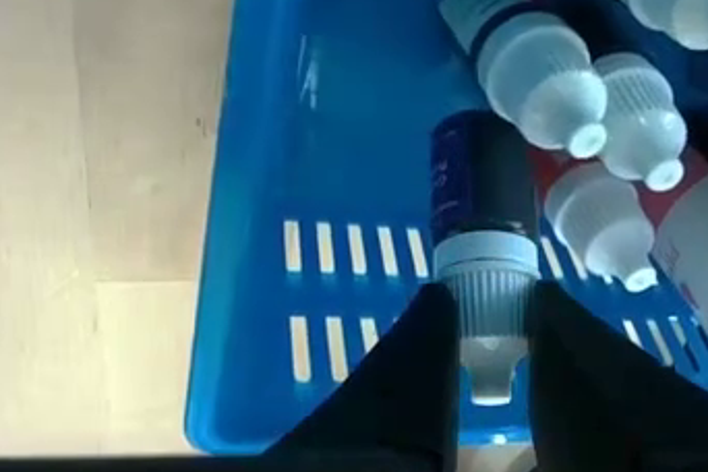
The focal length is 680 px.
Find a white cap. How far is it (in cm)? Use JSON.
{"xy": [541, 83], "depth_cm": 10.0}
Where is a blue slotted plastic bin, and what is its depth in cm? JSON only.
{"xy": [315, 197], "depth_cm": 15.2}
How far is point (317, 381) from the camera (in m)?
0.123
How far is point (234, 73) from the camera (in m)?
0.070
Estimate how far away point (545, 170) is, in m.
0.137
